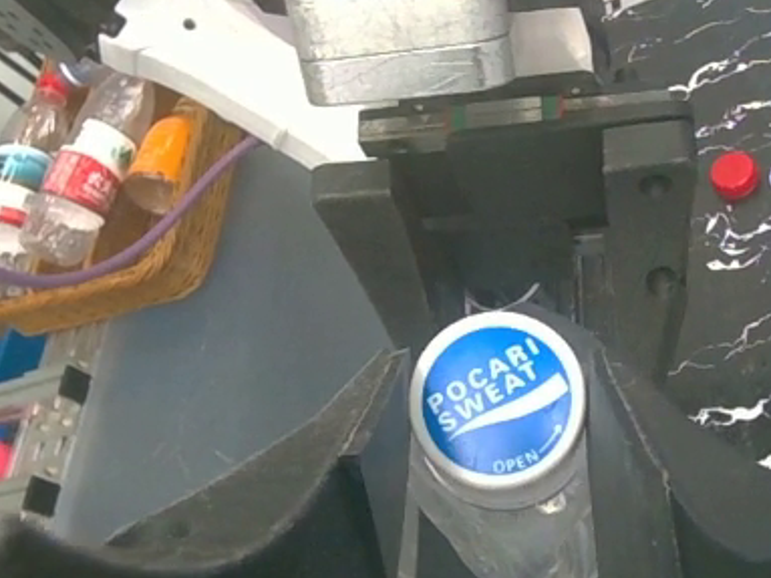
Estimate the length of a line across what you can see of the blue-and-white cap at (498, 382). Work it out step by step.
True size ≈ 3.1 cm
Edges: (498, 313), (498, 506)
Size in pixels = 506 - 313 = 193 px
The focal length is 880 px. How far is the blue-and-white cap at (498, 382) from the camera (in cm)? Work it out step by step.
Depth = focal length * true size / size in pixels = 880 * 3.1 / 193 = 14.1 cm
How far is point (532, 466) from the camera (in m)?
0.136
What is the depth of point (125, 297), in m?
0.817
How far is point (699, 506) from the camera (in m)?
0.077
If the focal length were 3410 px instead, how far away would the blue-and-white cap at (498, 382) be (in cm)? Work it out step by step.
Depth = focal length * true size / size in pixels = 3410 * 3.1 / 193 = 54.8 cm
